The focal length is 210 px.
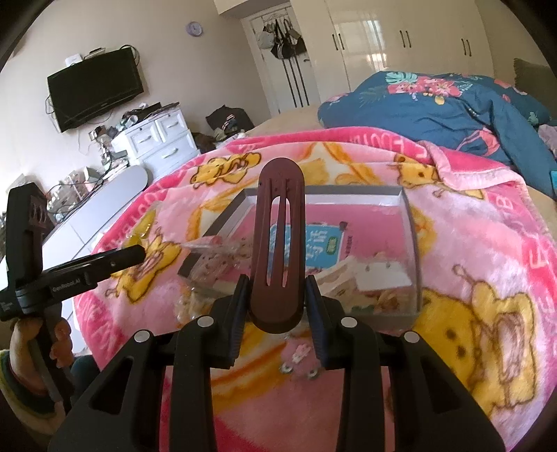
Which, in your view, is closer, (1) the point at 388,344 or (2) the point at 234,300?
(1) the point at 388,344

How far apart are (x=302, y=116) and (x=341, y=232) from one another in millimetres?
1101

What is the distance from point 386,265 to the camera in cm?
21.0

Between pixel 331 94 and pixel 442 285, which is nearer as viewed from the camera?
pixel 442 285

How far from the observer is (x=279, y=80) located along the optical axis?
2.76 meters

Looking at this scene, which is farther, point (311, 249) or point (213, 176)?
point (213, 176)

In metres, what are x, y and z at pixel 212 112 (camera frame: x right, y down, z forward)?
(-0.732, -1.334, 2.107)

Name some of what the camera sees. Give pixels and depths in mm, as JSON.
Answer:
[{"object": "brown hair clip", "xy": [279, 243], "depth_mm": 123}]

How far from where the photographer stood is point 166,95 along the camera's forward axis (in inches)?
59.79

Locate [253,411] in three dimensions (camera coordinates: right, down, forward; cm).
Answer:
(-2.2, 17.4, 14.6)

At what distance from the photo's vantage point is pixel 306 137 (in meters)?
0.61

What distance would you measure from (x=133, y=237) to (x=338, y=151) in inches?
19.35

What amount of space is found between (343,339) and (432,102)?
583 mm

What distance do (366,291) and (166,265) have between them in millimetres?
337

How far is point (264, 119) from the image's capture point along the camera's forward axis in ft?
10.09

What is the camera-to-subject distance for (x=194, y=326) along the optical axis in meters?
0.07

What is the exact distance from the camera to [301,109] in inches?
55.45

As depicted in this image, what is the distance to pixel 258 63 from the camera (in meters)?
2.63
